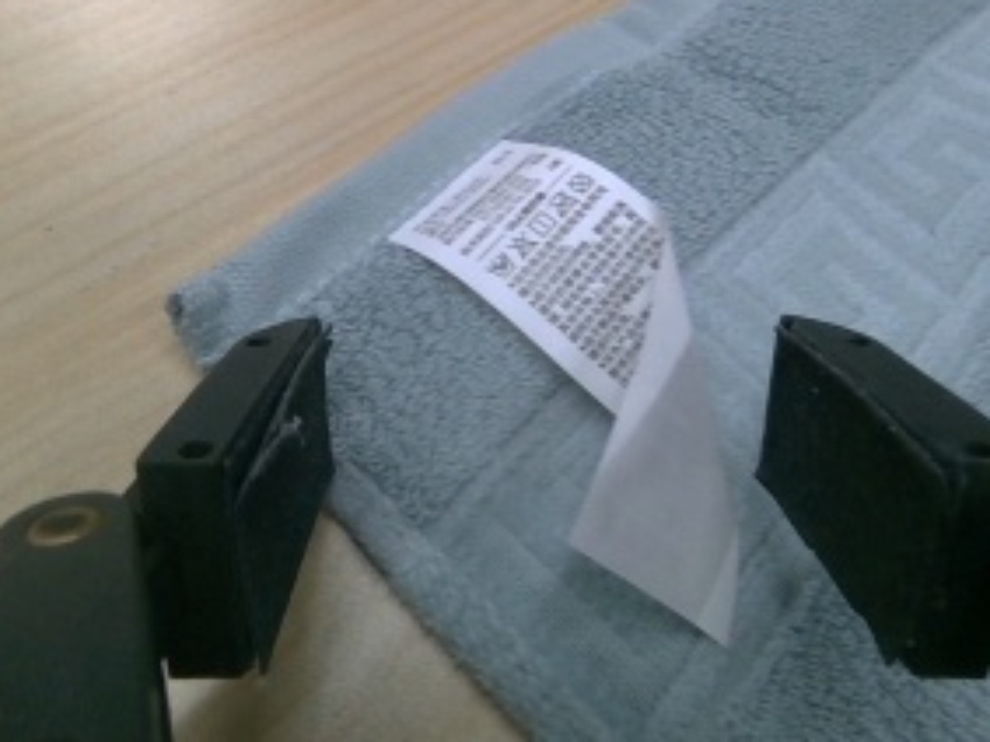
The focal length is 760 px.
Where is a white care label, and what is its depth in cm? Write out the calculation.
Position in the image: (540, 229)
Endpoints: (485, 156), (735, 578)
Apparent size = sqrt((735 - 485)^2 + (578 - 156)^2) = 490 px
Real size ≈ 8.4 cm
Distance from the camera = focal length * real size / apparent size = 760 * 8.4 / 490 = 13.0 cm
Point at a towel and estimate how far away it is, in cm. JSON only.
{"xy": [897, 96], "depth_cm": 17.0}
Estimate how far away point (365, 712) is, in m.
0.100
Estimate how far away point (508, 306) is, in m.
0.128
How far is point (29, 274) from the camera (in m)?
0.122
